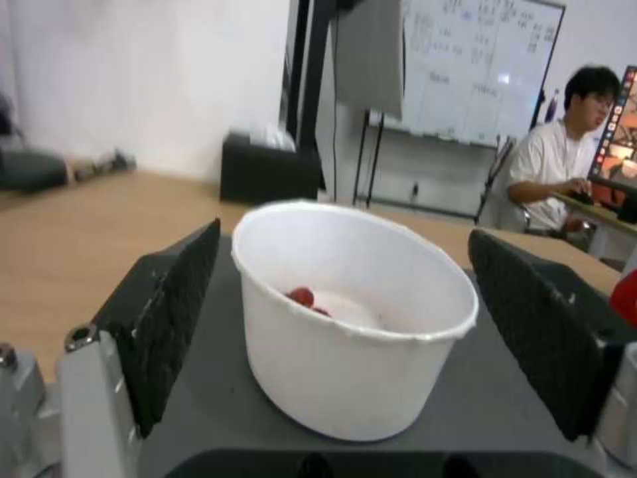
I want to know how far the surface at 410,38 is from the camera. ~271.4 centimetres
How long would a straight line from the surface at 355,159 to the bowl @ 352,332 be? ~307.5 centimetres
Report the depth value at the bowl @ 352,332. ~22.2 centimetres
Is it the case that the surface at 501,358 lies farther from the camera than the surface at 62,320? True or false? True
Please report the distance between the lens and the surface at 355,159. ~320.7 centimetres
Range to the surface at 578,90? ~190.8 centimetres
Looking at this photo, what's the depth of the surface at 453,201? ~339.5 centimetres
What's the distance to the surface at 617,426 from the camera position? ~7.0 centimetres
